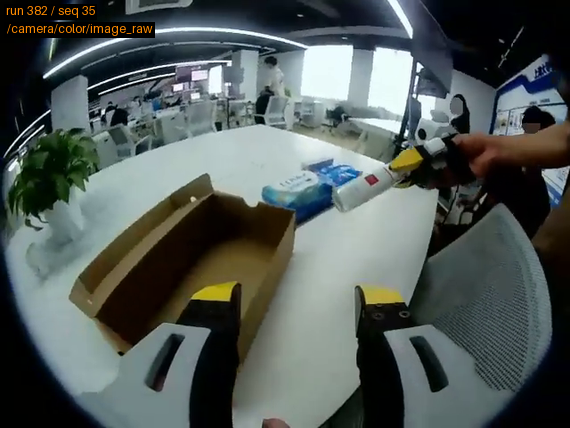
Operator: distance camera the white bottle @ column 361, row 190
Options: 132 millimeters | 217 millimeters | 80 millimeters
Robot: 217 millimeters
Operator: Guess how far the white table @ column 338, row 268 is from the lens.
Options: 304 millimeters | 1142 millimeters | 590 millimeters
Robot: 304 millimeters
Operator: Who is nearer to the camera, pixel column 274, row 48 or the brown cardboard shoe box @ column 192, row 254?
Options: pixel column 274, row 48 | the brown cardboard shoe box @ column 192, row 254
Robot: the brown cardboard shoe box @ column 192, row 254
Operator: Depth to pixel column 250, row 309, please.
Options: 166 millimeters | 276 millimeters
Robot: 166 millimeters
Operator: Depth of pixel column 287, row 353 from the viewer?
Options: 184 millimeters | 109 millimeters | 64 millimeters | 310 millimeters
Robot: 184 millimeters
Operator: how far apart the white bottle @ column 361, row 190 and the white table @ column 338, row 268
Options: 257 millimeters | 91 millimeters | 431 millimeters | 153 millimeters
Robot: 153 millimeters
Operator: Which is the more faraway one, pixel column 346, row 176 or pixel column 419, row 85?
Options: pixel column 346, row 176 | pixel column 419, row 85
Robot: pixel column 419, row 85
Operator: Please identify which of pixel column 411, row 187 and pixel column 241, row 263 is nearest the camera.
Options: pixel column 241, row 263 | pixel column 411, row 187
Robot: pixel column 241, row 263
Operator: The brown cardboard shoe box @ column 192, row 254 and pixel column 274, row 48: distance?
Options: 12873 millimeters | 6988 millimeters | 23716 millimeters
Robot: 6988 millimeters
